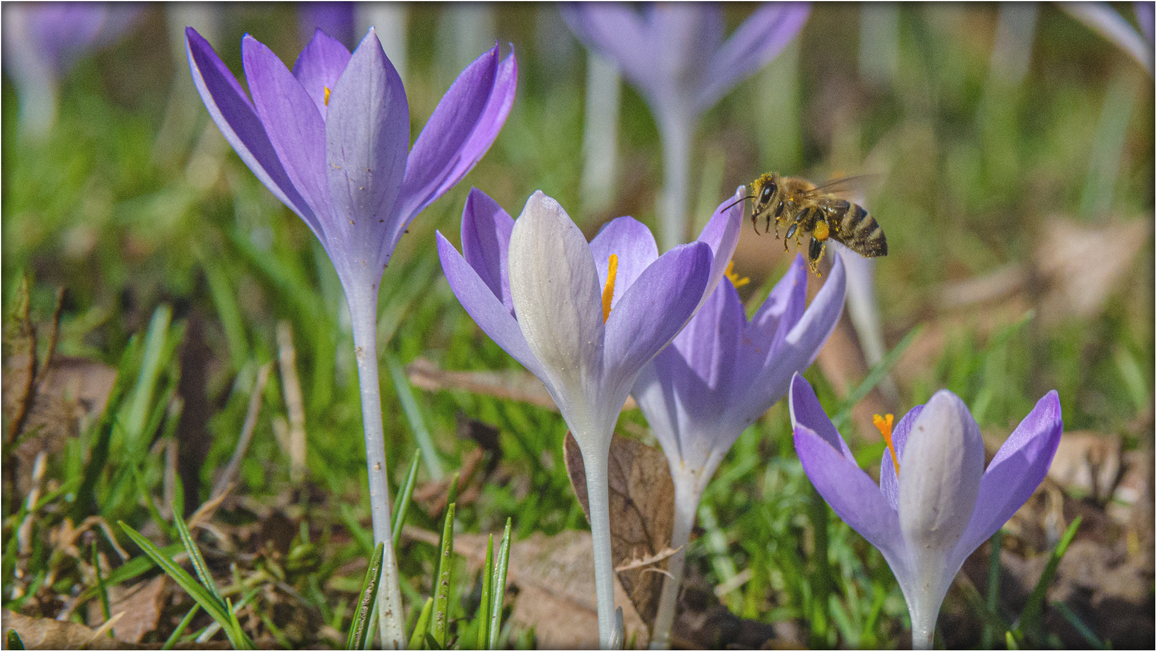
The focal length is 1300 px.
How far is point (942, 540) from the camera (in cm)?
11.4
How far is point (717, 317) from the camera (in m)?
0.13
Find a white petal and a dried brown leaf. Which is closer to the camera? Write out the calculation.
White petal: at (559, 306), depth ≈ 11.1 cm
Dried brown leaf: at (633, 511), depth ≈ 13.3 cm
Depths: 11.1 < 13.3
Closer to the camera: white petal
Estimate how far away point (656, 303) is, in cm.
11.1
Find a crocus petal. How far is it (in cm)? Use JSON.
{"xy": [366, 155], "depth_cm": 11.6}
